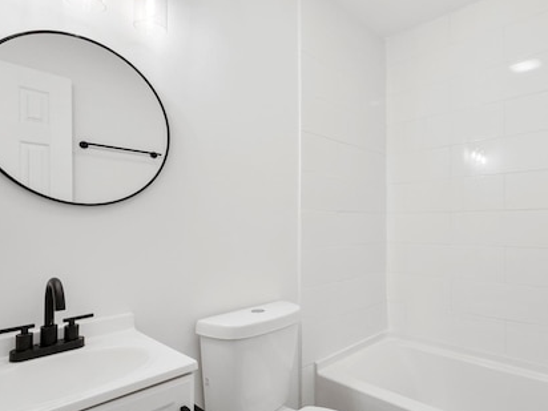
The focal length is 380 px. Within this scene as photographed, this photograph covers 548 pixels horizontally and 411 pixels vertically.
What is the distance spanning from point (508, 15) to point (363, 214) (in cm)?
138

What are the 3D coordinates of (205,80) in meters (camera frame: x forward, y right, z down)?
(1.68, -0.28, -0.53)

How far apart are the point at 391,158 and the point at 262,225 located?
3.85 feet

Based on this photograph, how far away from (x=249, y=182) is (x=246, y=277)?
0.44 meters

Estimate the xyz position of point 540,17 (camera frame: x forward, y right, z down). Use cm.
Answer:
(186, 141, -99)

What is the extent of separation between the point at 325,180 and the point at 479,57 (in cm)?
116

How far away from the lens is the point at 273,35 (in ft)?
6.38

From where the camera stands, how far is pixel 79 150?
1.35 m

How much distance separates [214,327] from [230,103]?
977 mm

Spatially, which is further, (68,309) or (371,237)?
(371,237)

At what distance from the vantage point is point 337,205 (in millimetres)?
2174

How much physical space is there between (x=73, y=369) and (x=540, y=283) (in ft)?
6.85

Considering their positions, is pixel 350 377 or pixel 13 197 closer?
pixel 13 197

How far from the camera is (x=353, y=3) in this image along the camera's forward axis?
7.43 feet

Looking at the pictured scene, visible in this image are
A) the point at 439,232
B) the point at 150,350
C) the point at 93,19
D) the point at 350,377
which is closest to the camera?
the point at 150,350

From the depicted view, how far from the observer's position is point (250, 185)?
1.81 meters

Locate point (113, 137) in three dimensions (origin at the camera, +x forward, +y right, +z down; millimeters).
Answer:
(1425, -548, -233)

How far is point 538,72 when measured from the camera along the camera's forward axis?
73.1 inches

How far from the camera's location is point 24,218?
124 centimetres

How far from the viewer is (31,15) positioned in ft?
4.25

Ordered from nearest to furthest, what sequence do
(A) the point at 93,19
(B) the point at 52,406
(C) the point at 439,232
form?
(B) the point at 52,406 → (A) the point at 93,19 → (C) the point at 439,232

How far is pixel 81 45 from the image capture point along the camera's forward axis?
1369 mm

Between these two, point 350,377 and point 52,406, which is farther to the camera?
point 350,377
